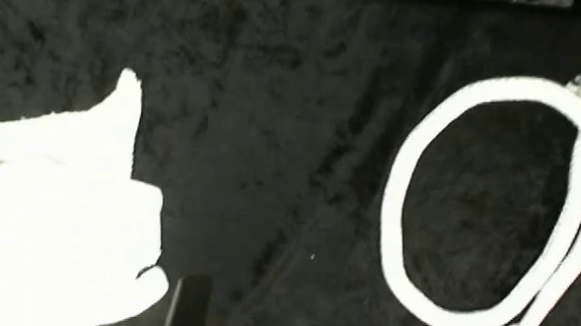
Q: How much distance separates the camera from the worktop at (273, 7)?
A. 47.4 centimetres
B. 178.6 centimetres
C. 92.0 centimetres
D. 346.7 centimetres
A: A.
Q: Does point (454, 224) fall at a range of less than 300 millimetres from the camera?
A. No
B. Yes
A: A.
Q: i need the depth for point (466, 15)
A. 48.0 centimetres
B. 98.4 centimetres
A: A.
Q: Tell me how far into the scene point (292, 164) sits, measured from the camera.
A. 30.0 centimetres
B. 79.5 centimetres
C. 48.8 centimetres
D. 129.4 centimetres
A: C.
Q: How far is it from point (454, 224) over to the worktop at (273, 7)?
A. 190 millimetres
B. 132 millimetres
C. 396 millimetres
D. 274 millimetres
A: A.
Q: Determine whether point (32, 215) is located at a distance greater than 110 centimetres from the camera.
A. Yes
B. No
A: B.
